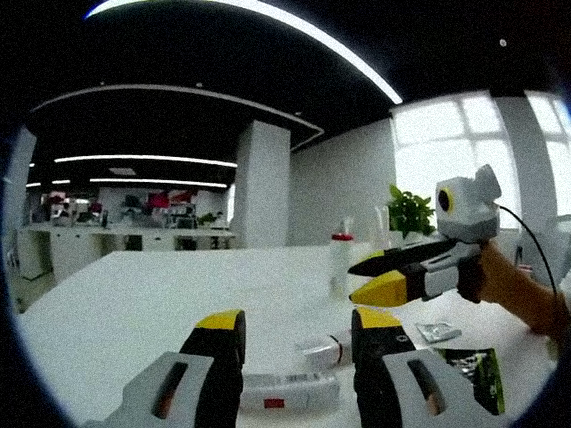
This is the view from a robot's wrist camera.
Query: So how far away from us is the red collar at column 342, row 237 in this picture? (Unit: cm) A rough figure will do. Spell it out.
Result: Thirty-seven centimetres
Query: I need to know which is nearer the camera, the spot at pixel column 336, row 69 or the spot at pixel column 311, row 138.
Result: The spot at pixel column 336, row 69
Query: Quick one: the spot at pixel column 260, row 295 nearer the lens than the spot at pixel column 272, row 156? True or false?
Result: True
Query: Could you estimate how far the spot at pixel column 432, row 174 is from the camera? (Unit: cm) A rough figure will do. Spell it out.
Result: One hundred eighty-one centimetres
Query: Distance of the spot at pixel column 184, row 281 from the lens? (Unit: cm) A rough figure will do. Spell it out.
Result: Forty centimetres
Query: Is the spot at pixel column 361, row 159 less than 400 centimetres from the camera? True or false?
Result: True
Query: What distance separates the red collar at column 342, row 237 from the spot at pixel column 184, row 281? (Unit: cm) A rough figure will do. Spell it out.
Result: Thirty-nine centimetres
